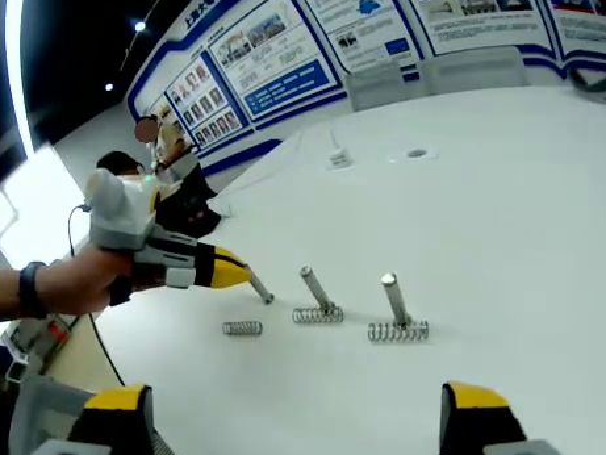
distance camera the spot at <380, 299>
(A) 0.259 metres (B) 0.120 metres (C) 1.203 metres (D) 0.558 metres
=> (A) 0.259 metres
The spot at <72, 324> is how far from the camera?
(A) 1.443 metres (B) 3.069 metres
=> (B) 3.069 metres
Tell me how far into the scene the spot at <263, 165> sits, measured from the camera.
(A) 0.214 metres (B) 0.100 metres (C) 0.989 metres (D) 0.460 metres
=> (C) 0.989 metres
closest to cam between the spot at <515, 324> and the spot at <305, 103>?
(A) the spot at <515, 324> (B) the spot at <305, 103>
=> (A) the spot at <515, 324>
The spot at <91, 132> is how far from the camera?
(A) 3.435 metres (B) 6.930 metres
=> (A) 3.435 metres
I'd like the distance from the camera to the spot at <334, 311>.
(A) 0.185 metres (B) 0.389 metres (C) 0.268 metres (D) 0.127 metres
=> (C) 0.268 metres
